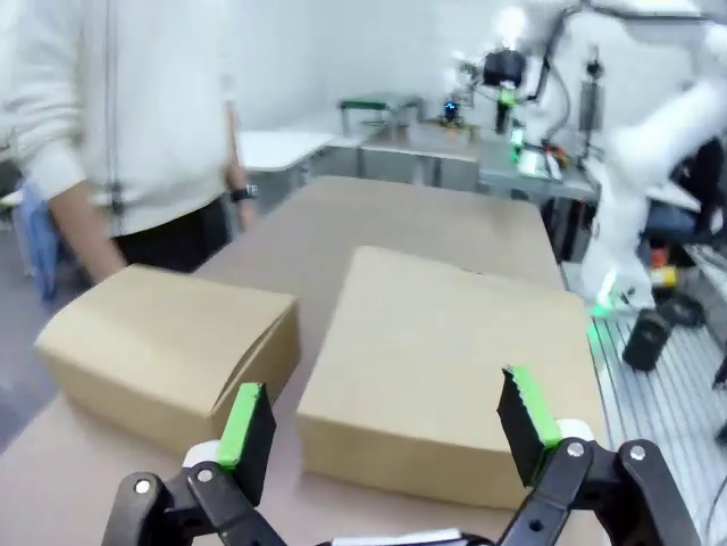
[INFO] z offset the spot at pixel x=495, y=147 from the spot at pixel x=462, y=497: 190.5 centimeters
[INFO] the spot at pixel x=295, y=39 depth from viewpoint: 325.9 centimeters
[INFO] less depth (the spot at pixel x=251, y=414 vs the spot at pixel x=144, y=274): the spot at pixel x=251, y=414
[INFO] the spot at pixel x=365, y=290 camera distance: 42.6 centimeters
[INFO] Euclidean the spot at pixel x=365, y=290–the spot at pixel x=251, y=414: 31.6 centimeters
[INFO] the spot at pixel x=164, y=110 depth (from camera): 58.2 centimeters
